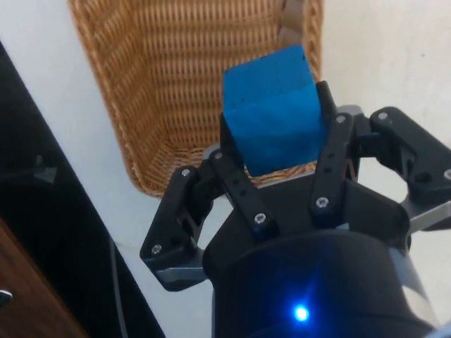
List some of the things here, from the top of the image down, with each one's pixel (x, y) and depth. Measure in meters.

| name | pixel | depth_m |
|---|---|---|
| brown wicker basket | [158, 66] | 0.406 |
| brown wooden drawer | [34, 310] | 0.838 |

